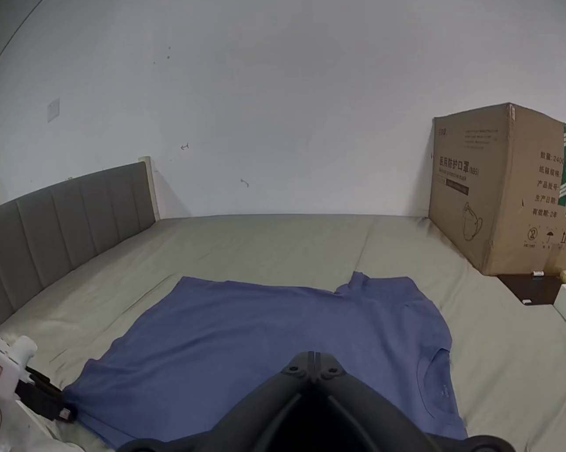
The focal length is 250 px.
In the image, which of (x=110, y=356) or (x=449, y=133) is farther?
(x=449, y=133)

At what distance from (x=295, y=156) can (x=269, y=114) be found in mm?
243

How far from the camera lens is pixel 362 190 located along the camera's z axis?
1.166 metres

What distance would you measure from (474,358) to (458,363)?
3.8 centimetres

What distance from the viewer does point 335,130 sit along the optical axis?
1.102 metres

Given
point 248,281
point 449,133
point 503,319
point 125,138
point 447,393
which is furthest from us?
point 125,138

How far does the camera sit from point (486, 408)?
20.5 centimetres

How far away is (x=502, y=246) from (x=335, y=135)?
845 mm

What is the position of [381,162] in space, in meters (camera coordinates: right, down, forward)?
(0.460, -0.309, 1.101)

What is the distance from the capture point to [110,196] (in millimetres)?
1040

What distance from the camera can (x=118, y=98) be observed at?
1263 mm

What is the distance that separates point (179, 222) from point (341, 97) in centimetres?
103.4

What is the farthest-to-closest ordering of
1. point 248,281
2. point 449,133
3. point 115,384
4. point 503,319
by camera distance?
point 449,133 > point 248,281 > point 503,319 > point 115,384

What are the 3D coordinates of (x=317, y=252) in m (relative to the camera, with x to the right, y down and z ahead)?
(0.109, 0.083, 0.773)

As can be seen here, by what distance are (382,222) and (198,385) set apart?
96.5cm

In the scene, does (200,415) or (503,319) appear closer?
(200,415)

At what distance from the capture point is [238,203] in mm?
1313

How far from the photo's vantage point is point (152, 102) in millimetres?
1233

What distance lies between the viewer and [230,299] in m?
0.559

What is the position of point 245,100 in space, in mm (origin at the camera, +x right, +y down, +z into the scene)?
(-196, -622, 1142)

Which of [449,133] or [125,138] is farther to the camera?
[125,138]

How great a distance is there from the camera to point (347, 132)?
1.094 metres

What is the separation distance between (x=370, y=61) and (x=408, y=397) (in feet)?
4.099
